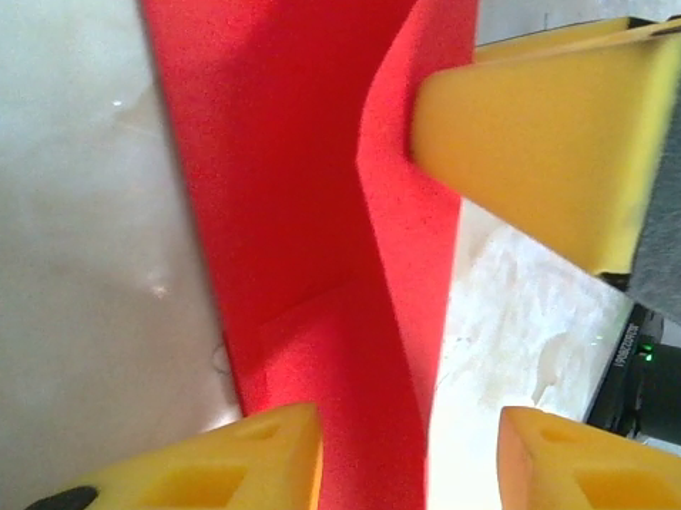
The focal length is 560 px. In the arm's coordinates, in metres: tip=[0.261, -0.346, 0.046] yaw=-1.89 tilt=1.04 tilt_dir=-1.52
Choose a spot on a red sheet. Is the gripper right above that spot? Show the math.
Red sheet: pixel (305, 2)
Spot straight below the gripper: (291, 395)
Gap right in the image ≈ 0.002 m
Gap up in the image ≈ 0.072 m
Image right, in the arm's axes = (cos(yaw), sin(yaw)) = (cos(-1.89), sin(-1.89)) = (-0.314, -0.949)
Image up, in the arm's axes = (-sin(yaw), cos(yaw)) = (0.949, -0.314)
Move = gap right · image right + gap up · image up = 0.002 · (-0.314, -0.949) + 0.072 · (0.949, -0.314) = (0.068, -0.025) m
Goal = tip + move = (0.261, -0.346) + (0.068, -0.025) = (0.329, -0.371) m
Distance to move = √(0.068² + (-0.025)²) = 0.072 m
Lined up (within 0.02 m)? 0.072 ≥ 0.02, so no
